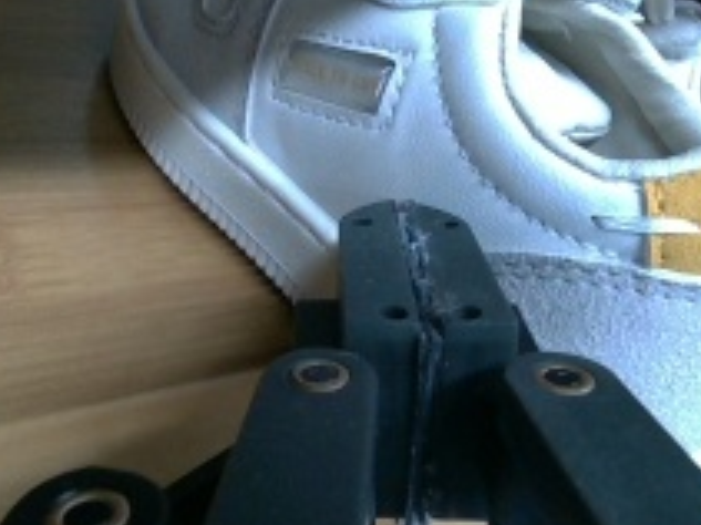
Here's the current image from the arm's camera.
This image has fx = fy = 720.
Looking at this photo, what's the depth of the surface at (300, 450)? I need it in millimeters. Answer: 63 mm
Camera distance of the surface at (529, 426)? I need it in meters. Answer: 0.067 m
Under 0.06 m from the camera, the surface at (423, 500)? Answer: nope
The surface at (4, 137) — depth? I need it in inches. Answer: 5.4 in
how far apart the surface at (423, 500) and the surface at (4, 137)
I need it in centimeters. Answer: 10.7 cm
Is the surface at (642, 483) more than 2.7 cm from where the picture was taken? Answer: yep
